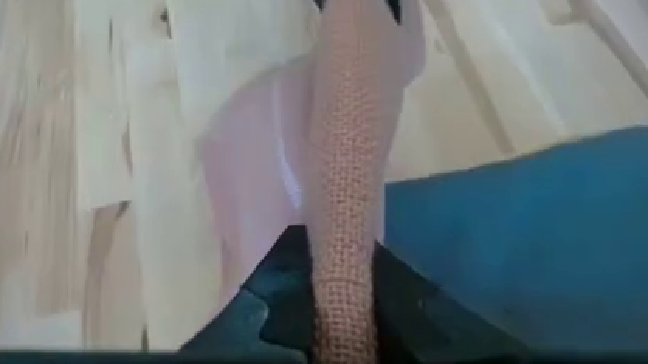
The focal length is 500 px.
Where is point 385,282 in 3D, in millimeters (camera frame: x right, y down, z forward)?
(9, 15, 79)

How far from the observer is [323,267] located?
3.33 inches

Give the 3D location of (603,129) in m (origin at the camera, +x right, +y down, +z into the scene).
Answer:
(0.193, -0.037, 0.364)

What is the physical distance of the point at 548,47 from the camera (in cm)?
39.7

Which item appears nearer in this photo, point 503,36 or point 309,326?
point 309,326

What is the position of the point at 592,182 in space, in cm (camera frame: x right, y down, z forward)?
(16.2, 0.0, 31.8)

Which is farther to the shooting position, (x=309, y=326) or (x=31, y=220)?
(x=31, y=220)

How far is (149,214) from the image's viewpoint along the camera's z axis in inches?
13.51

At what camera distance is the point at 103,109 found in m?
0.382

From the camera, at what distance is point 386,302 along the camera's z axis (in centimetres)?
7.4

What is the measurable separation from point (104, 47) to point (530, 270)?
14.29 inches

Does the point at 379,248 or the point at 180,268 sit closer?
the point at 379,248

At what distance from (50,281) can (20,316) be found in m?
0.028

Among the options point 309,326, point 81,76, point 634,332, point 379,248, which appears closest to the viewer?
point 309,326

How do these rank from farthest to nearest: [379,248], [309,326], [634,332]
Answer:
[634,332], [379,248], [309,326]

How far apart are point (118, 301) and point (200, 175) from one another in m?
0.101

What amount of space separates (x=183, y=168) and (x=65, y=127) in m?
0.106

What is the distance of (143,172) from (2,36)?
0.678ft

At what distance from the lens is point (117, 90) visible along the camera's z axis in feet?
1.278

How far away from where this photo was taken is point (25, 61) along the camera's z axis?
1.333 feet

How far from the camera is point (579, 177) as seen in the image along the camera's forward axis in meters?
0.321

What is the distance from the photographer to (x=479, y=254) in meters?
0.315

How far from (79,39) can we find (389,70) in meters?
0.379
